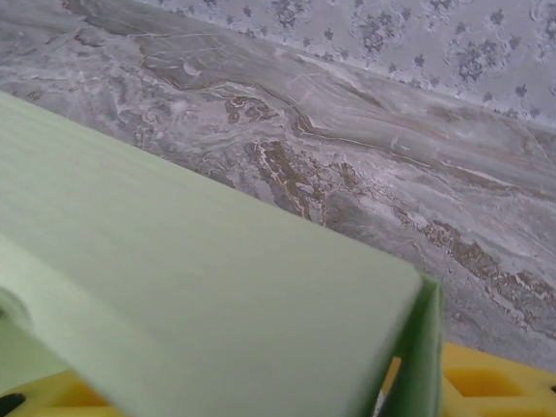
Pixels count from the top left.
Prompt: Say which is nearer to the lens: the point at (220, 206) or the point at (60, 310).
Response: point at (60, 310)

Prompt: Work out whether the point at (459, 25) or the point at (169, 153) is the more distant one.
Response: point at (459, 25)

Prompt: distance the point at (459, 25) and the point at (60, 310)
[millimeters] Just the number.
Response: 459

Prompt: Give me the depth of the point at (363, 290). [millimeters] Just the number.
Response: 76

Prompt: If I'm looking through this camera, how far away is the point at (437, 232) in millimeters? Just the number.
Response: 293

